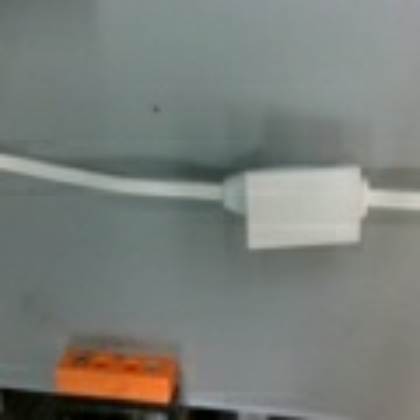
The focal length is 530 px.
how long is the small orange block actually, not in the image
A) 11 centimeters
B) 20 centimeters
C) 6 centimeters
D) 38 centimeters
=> C) 6 centimeters
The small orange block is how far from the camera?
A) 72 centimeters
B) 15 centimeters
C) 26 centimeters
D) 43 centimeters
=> C) 26 centimeters
